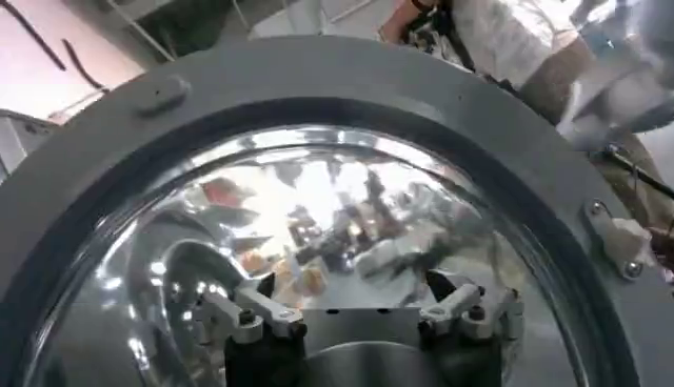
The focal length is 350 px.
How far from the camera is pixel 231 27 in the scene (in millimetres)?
5074

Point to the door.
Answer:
(348,210)

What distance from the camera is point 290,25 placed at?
5.143 meters
